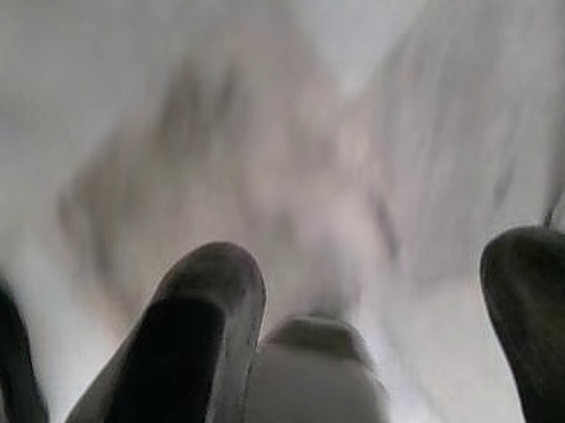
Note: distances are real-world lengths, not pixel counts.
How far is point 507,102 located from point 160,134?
32.5cm

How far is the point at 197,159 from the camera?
58.8 cm

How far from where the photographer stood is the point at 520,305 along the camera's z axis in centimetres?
8.7

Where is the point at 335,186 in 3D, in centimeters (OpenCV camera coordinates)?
(5.0, -2.3, 58.1)

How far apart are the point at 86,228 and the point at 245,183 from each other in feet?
0.527

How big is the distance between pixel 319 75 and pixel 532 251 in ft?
1.684

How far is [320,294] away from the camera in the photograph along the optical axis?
1.894ft

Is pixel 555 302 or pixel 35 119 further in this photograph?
pixel 35 119

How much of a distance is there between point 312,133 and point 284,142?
2.8cm

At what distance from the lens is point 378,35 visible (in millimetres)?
585

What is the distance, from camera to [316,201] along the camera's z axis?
0.581 meters

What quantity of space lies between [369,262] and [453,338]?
105 mm

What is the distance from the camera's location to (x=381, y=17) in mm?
585

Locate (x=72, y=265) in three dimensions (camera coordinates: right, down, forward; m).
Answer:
(-0.202, 0.052, 0.589)

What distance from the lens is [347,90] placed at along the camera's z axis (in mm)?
584

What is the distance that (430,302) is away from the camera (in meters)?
0.571

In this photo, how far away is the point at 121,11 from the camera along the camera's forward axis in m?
0.597

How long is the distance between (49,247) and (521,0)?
50.1 cm

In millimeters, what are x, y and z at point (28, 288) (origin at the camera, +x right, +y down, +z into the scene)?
(-246, 75, 590)

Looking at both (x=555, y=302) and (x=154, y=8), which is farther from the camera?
(x=154, y=8)
